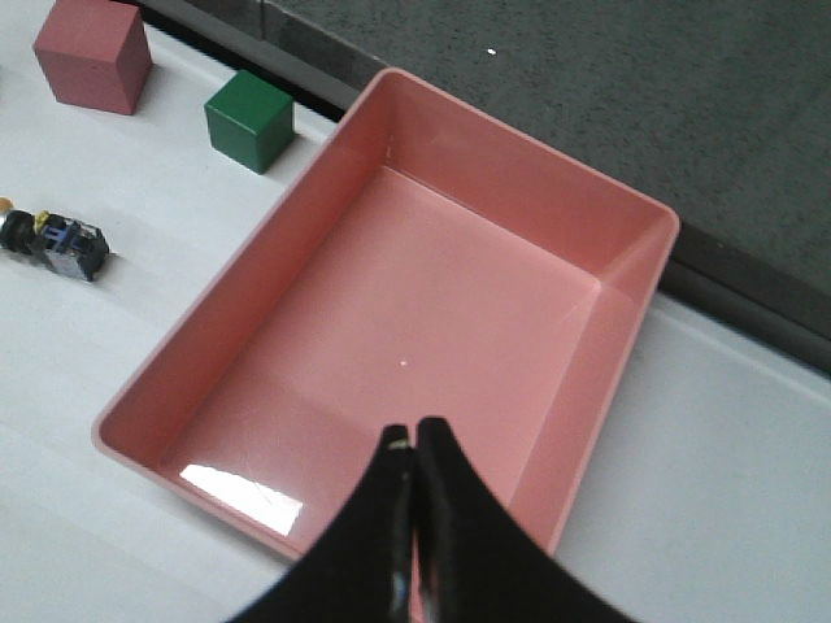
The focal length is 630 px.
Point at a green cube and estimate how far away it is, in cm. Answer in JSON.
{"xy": [249, 113], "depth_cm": 47.8}
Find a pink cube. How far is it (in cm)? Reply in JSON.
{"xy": [91, 44], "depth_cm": 47.2}
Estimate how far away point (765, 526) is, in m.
0.459
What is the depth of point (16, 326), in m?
0.430
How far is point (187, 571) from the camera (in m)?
0.378
